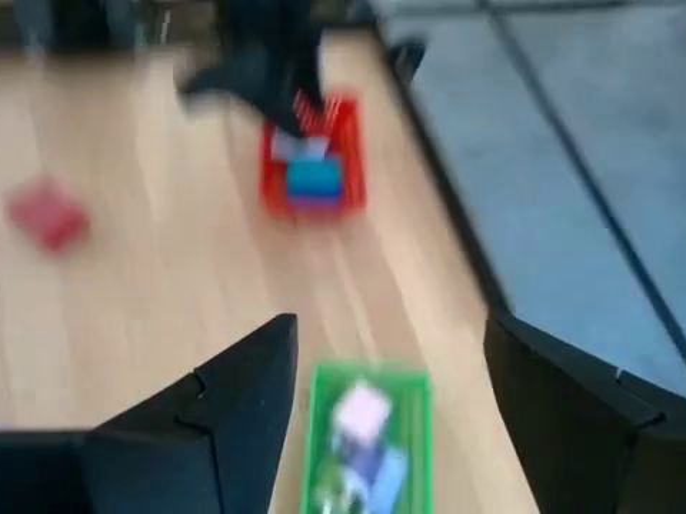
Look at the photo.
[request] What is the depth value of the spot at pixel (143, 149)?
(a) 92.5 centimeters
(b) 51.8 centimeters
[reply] (b)
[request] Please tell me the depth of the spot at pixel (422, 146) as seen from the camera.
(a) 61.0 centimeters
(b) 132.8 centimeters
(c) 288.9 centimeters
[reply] (a)
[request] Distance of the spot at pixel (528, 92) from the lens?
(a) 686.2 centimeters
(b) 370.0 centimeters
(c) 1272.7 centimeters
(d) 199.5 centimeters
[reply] (d)
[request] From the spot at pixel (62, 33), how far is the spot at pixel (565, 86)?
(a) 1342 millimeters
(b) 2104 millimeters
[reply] (b)
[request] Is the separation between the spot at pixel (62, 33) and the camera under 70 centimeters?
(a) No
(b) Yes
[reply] (b)
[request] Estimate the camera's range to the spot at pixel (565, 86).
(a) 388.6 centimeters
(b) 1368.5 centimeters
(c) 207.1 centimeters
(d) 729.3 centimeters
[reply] (c)
